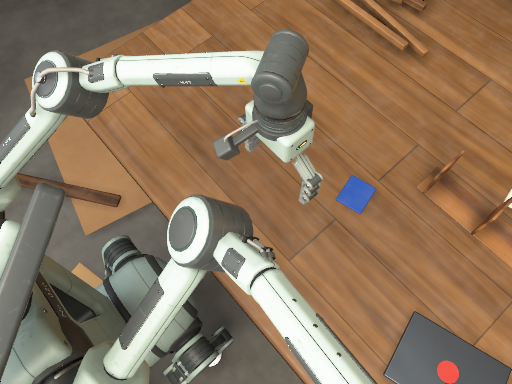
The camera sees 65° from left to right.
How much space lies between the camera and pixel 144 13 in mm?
2285

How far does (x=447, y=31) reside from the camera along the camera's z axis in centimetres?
100.9

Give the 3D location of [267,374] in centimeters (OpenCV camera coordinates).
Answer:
(4.3, 68.2, 149.5)

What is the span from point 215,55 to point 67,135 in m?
1.749

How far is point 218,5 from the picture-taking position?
3.566ft

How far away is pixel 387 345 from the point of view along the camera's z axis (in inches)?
28.41

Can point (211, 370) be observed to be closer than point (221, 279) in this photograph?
No

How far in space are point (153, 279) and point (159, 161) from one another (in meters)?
0.322

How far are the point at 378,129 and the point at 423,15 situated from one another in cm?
37.5

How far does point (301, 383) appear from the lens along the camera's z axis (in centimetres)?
147.7

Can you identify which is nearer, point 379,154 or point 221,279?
point 221,279

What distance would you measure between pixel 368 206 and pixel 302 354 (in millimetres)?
540

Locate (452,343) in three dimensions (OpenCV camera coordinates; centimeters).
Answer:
(34.9, 26.9, 71.0)

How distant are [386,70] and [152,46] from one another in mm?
596

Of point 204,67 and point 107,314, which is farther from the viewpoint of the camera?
point 107,314

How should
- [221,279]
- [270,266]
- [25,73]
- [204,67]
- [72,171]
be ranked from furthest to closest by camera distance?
[25,73], [72,171], [221,279], [204,67], [270,266]

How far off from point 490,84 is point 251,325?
1150mm

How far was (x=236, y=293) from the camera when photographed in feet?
2.537

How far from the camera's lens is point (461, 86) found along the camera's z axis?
0.940 meters

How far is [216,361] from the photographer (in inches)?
59.13

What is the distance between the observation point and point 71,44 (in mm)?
2218

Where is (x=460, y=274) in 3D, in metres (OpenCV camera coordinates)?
(0.392, 0.158, 0.766)

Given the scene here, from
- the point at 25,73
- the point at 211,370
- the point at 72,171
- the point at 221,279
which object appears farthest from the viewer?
the point at 25,73
